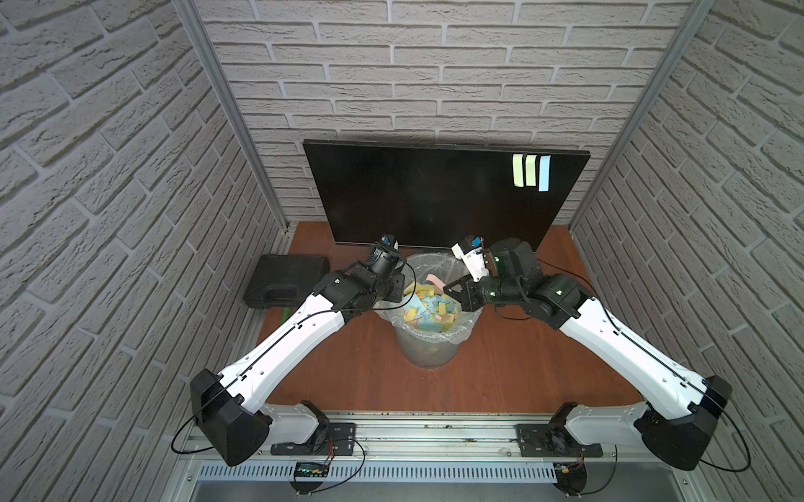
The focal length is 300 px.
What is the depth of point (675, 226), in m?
0.777
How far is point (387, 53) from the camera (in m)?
0.790
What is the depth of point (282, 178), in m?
1.099
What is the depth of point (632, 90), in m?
0.859
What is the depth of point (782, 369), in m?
0.553
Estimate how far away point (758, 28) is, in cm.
59.2
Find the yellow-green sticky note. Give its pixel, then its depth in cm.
(530, 160), 65.1 cm
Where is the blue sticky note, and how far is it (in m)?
(545, 160), 0.646 m
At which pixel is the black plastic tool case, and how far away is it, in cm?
(272, 284), 95.9 cm
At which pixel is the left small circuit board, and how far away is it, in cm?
(303, 469), 73.5 cm
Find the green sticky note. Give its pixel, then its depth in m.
(517, 158), 0.649 m
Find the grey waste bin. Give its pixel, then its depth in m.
(420, 352), 0.770 m
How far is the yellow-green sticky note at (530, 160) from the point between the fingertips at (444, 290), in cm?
34.1
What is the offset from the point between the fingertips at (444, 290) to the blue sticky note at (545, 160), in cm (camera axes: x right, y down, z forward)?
20.7, -28.3, -5.6
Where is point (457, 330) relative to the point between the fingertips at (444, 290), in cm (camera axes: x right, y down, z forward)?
2.3, 8.3, -4.5
